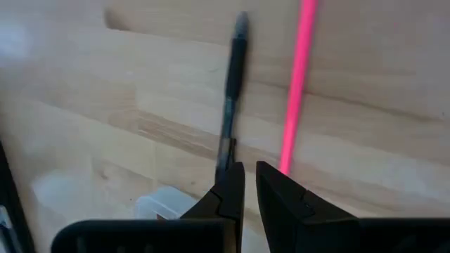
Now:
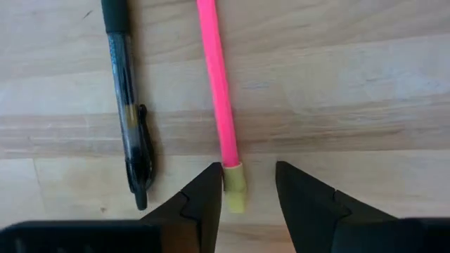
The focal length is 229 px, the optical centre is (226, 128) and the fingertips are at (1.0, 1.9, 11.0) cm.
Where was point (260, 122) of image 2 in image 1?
[307, 173]
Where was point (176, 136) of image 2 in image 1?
[251, 161]
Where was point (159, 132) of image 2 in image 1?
[241, 155]
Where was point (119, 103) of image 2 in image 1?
[220, 133]
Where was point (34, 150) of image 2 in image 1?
[157, 137]
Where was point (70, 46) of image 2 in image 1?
[198, 88]
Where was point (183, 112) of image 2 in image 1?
[259, 150]
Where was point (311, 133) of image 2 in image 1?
[337, 189]
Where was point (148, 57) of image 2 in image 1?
[247, 112]
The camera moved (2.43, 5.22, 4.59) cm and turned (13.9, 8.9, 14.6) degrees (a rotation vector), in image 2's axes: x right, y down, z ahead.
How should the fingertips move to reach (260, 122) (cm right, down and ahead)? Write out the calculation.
In image 1: (307, 173)
Lens distortion: small
Corrected for the turn = (307, 173) rotated by (-13.9, -8.9, -14.6) degrees = (289, 212)
Shift in y = 212 − 122 = 90 px
Pixels from centre = 212 − 128 = 84 px
Depth = (focal length × move down − pixels from centre × move ahead) ÷ shift = (229 × 5.22 − 84 × 4.59) ÷ 90 = (1195.38 − 385.56) ÷ 90 = 809.82 ÷ 90 = 9.0 cm
Right of the camera = (x − centre x) × depth ÷ focal length = (260 − 226) × 9.0 ÷ 229 = 1.3 cm
Down from the camera = (y − centre y) × depth ÷ focal length = (122 − 128) × 9.0 ÷ 229 = -0.2 cm
Offset = (right, down, depth) − fingertips = (1.3, -0.2, 9.0) − (1.0, 1.9, 11.0) = (0.3, -2.1, -2.0) cm
Between the fingers? no
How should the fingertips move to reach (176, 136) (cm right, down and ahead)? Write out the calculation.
In image 1: (251, 161)
Lens distortion: small
Corrected for the turn = (251, 161) rotated by (-13.9, -8.9, -14.6) degrees = (231, 217)
Shift in y = 217 − 136 = 81 px
Pixels from centre = 217 − 128 = 89 px
Depth = (focal length × move down − pixels from centre × move ahead) ÷ shift = (229 × 5.22 − 89 × 4.59) ÷ 81 = (1195.38 − 408.51) ÷ 81 = 786.87 ÷ 81 = 9.7 cm
Right of the camera = (x − centre x) × depth ÷ focal length = (176 − 226) × 9.7 ÷ 229 = -2.1 cm
Down from the camera = (y − centre y) × depth ÷ focal length = (136 − 128) × 9.7 ÷ 229 = 0.3 cm
Offset = (right, down, depth) − fingertips = (-2.1, 0.3, 9.7) − (1.0, 1.9, 11.0) = (-3.1, -1.6, -1.3) cm
Between the fingers? no
